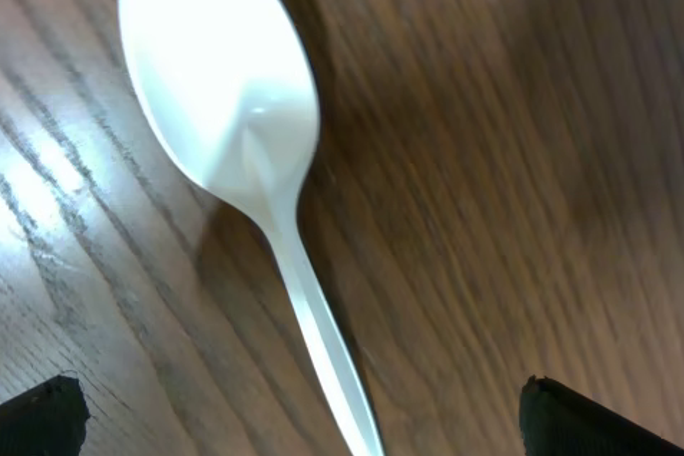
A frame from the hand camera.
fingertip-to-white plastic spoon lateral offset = Left by 0.7 inches
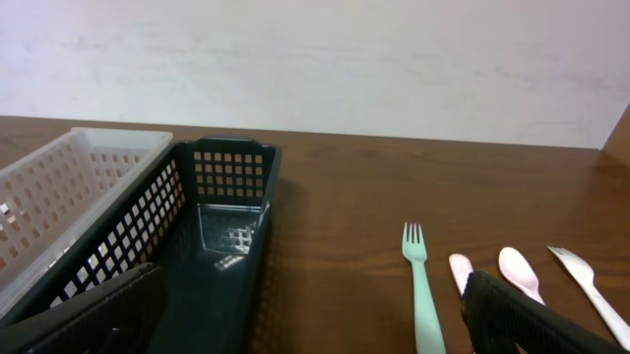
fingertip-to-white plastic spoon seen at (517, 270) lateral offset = Right by 8.1 inches
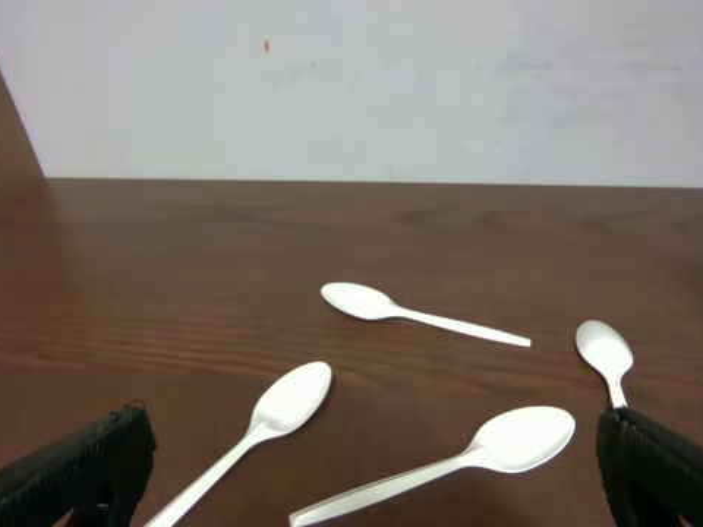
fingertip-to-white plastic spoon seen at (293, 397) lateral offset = Left by 1.9 inches
